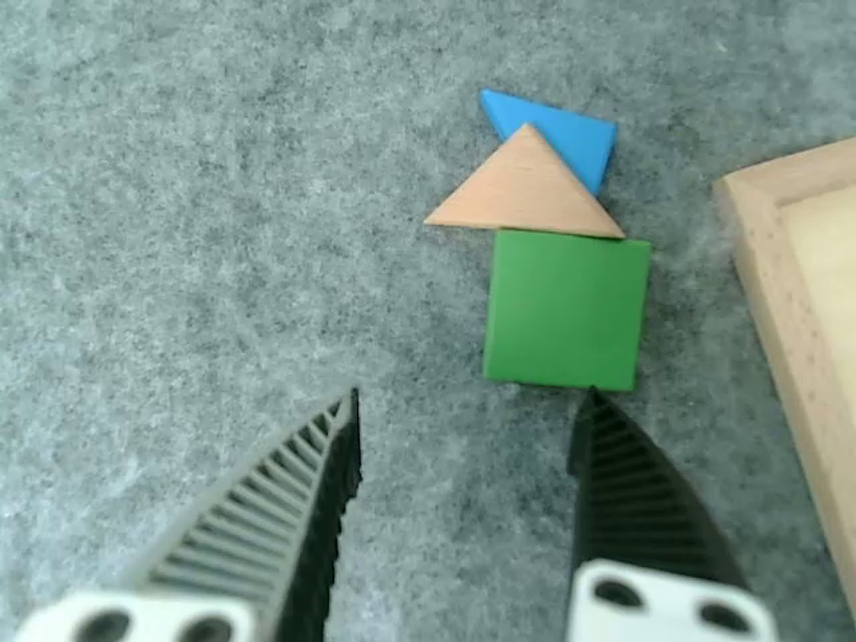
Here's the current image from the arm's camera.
In terms of width, is the green square larger than 60 mm? Yes or no? -> no
The tan triangle at pixel (524, 187) remains still. In the picture, must the green square travel down or up to get to it? -> up
Should the green square be moved right or left so that it lands in the horizontal middle of the photo? -> left
